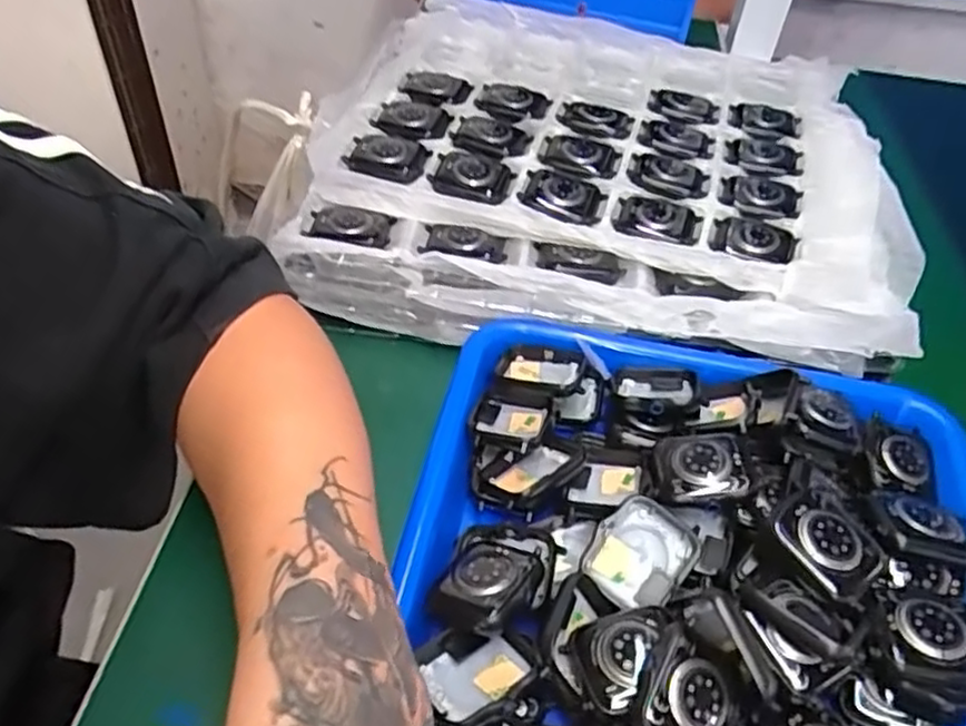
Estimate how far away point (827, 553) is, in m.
0.289
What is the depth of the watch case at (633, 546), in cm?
30.8
